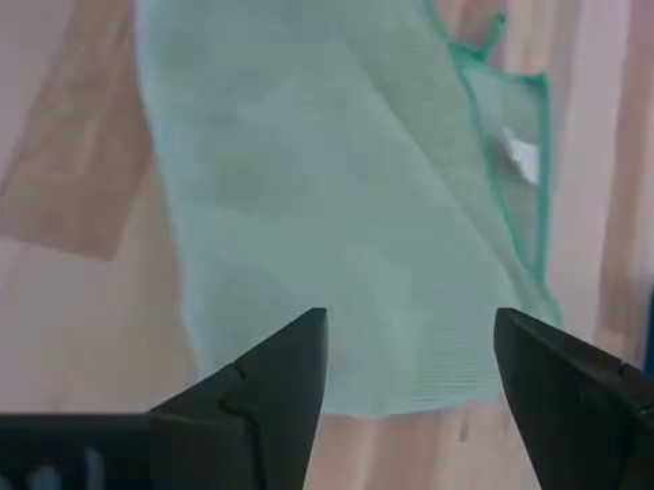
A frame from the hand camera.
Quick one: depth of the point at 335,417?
20.3cm or so.
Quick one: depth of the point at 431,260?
22.8cm or so.
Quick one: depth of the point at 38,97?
19.1cm or so.
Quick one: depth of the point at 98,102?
19.6cm or so.
